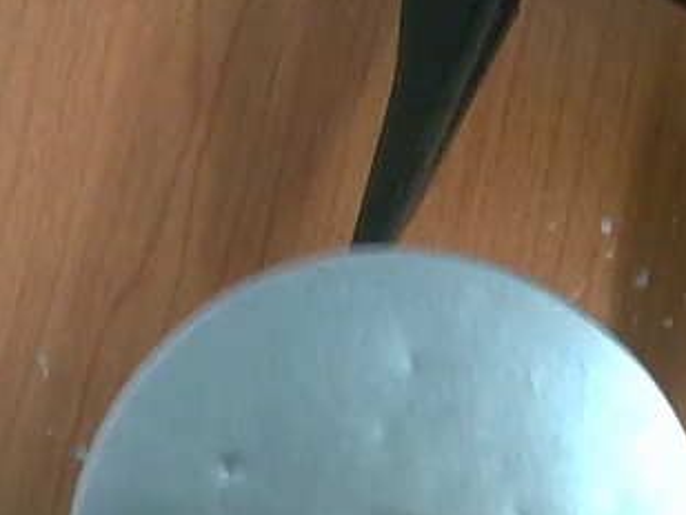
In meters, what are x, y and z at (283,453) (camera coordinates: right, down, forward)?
(-0.008, 0.025, 0.108)

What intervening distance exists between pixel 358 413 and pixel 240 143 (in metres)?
0.133

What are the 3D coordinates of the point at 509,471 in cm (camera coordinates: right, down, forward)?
(2.1, 2.7, 10.6)

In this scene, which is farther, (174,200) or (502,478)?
(174,200)

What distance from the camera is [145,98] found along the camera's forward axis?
23.5cm

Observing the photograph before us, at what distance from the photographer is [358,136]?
0.747ft

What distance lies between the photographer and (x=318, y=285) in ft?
0.373

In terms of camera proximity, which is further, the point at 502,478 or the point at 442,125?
the point at 442,125

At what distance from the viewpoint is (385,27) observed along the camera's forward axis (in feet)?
0.770

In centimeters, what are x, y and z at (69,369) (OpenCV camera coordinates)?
(-6.8, 2.8, 21.8)

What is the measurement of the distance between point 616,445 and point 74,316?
154 mm

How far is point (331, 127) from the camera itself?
229 mm

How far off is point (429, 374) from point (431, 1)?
60 millimetres

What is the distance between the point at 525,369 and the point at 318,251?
4.57 inches

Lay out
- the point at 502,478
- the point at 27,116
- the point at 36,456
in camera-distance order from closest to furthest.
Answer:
the point at 502,478 → the point at 36,456 → the point at 27,116

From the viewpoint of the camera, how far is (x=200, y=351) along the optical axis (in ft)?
0.364

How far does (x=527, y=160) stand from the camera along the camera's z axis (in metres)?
0.222

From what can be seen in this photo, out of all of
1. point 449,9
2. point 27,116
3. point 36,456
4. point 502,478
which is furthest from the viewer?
point 27,116

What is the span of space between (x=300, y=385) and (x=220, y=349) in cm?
1.1

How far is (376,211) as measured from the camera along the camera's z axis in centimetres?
15.2

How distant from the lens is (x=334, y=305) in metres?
0.113

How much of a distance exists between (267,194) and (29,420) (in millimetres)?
82

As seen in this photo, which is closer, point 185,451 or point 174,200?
point 185,451
